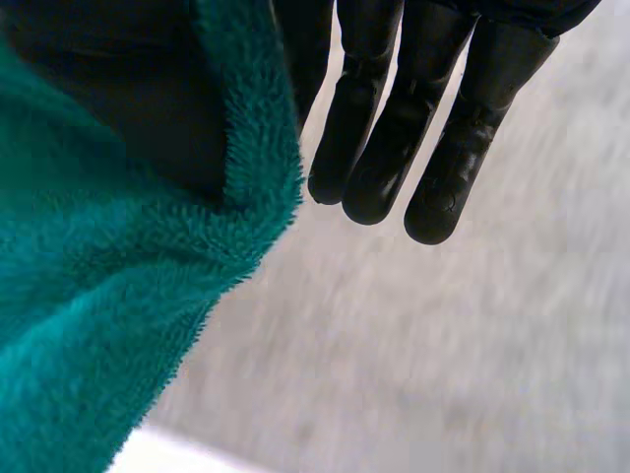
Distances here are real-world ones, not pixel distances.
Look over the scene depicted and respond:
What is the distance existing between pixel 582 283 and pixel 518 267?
7.6 cm

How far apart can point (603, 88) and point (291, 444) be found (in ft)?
2.057

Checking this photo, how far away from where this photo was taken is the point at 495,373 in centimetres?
49.6

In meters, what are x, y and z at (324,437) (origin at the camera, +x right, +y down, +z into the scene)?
(0.018, 0.283, 0.536)

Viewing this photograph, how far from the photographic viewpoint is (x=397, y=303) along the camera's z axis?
52.8 cm

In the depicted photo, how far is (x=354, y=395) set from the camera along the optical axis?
53.2 cm

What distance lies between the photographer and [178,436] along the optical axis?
521mm

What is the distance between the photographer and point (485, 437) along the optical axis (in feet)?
1.617

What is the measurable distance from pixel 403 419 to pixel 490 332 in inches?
6.43

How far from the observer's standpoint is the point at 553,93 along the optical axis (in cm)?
50.0

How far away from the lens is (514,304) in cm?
49.6

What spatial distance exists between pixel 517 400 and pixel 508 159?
31.1cm

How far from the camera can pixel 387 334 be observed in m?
0.528

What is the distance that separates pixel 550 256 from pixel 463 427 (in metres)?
0.247

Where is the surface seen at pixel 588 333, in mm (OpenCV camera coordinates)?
(342, 124, 475)

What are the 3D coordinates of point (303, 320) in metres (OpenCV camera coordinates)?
(-0.011, 0.125, 0.554)

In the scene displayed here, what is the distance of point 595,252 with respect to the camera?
1.569 ft

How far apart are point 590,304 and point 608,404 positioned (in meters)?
0.120
